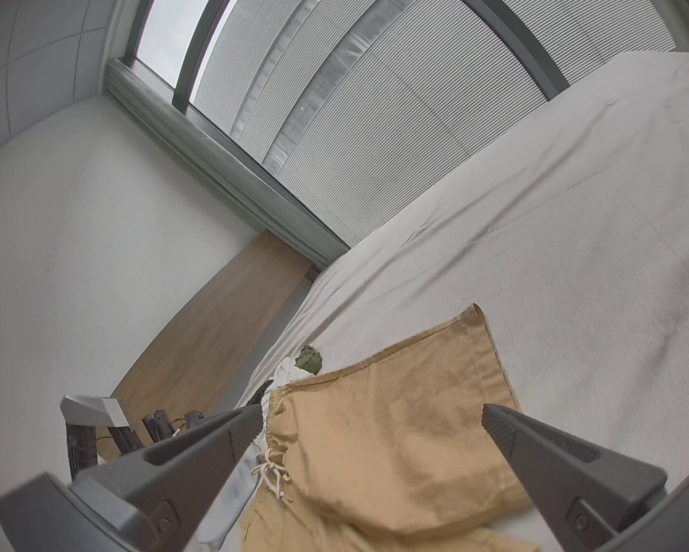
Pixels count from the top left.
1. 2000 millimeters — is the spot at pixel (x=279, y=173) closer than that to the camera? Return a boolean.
True
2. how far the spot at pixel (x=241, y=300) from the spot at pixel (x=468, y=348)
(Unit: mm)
About 1203 millimeters
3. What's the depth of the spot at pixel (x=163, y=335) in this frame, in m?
About 0.929 meters
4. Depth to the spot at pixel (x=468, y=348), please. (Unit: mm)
About 242 millimeters
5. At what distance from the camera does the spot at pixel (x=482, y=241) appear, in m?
About 0.367 meters
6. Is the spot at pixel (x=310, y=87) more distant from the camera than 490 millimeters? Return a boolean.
True
